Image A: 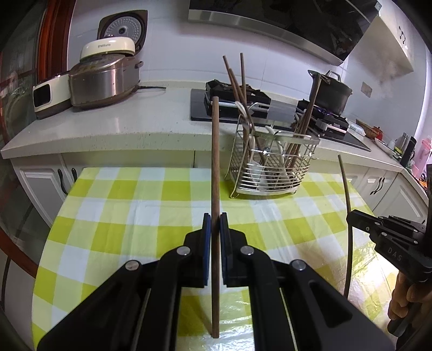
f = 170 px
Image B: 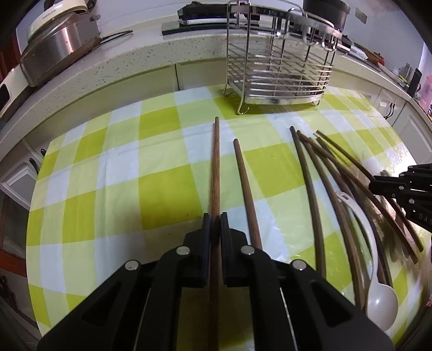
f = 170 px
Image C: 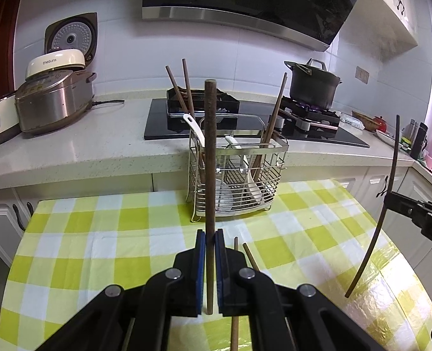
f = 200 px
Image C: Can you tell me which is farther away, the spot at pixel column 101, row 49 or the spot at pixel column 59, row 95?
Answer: spot at pixel column 101, row 49
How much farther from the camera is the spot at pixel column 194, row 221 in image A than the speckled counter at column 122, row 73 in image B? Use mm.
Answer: 98
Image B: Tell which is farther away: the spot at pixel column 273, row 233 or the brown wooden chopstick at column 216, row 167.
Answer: brown wooden chopstick at column 216, row 167
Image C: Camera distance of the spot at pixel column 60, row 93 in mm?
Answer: 396
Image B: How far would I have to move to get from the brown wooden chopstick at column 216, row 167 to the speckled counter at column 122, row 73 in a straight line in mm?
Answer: 194
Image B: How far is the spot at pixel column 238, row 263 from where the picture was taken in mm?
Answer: 69
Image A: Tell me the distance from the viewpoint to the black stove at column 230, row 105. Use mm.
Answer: 499
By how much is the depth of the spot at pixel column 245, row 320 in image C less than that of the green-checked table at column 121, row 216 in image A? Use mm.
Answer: 59
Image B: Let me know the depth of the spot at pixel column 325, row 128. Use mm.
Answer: 203
